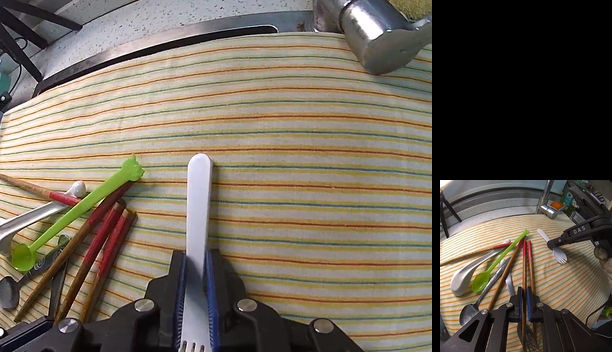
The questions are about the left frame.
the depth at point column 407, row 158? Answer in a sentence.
From the lens, point column 407, row 158 is about 100mm away.
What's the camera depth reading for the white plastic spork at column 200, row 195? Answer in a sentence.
Seen from the camera, the white plastic spork at column 200, row 195 lies at a depth of 124mm.
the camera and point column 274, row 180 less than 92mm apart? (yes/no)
no
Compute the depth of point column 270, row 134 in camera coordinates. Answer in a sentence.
The camera is separated from point column 270, row 134 by 126mm.
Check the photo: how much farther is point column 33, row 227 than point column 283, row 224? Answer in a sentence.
Relative to the camera, point column 33, row 227 is deeper than point column 283, row 224 by 59mm.
